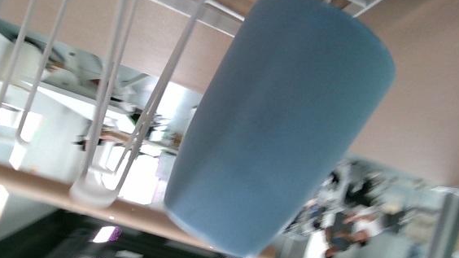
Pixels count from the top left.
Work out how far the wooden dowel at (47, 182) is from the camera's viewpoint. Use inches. Close to 7.0 inches.
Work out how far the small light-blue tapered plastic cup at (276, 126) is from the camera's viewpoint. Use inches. Close to 5.0 inches.
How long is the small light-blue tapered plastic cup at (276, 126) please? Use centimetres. About 10.9 centimetres.
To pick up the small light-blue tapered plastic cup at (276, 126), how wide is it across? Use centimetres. The small light-blue tapered plastic cup at (276, 126): about 6.8 centimetres.
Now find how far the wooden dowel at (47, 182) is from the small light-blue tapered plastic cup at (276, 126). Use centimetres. 13.2 centimetres or so.
